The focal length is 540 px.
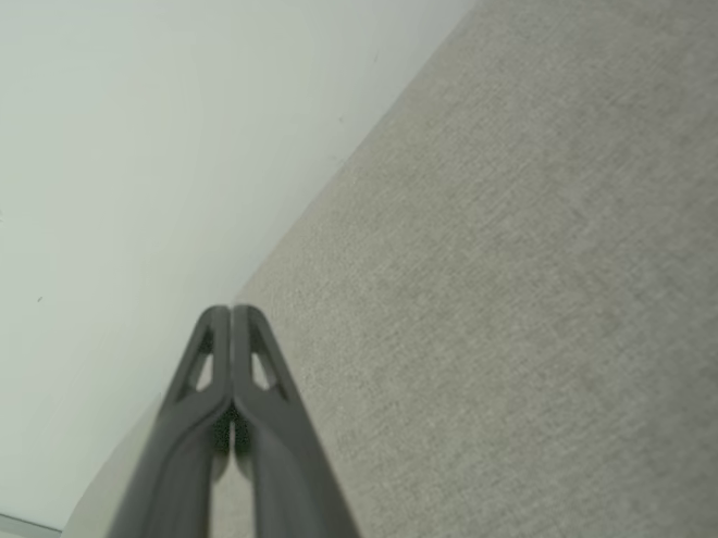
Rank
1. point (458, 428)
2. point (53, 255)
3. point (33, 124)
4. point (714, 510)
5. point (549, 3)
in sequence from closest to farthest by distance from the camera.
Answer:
point (714, 510), point (458, 428), point (549, 3), point (33, 124), point (53, 255)

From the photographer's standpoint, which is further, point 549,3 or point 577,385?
point 549,3

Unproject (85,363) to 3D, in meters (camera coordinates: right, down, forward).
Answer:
(-0.400, 0.139, 0.722)

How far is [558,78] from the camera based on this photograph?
0.866 ft

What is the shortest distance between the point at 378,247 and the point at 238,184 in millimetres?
337

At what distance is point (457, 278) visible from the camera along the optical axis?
248mm

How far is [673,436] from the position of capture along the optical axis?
160 millimetres

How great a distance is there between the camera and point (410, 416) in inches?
9.04

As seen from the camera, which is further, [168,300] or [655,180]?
[168,300]

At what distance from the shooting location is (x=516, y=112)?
0.906 ft

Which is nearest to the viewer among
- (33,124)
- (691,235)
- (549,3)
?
(691,235)

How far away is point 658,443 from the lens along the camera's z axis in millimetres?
162

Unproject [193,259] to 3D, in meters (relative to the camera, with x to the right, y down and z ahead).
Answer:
(-0.207, -0.014, 0.649)

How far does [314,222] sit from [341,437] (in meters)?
0.194

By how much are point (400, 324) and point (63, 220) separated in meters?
0.503

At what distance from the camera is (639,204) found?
0.201m

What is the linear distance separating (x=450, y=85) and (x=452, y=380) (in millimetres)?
195

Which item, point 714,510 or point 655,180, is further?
point 655,180

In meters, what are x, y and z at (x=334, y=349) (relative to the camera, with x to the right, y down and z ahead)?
(-0.014, 0.044, 0.296)

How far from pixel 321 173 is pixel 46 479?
0.777 m

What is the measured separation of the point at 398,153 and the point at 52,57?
1.262 ft

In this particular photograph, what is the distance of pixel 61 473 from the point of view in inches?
34.25

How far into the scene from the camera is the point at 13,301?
2.104 feet
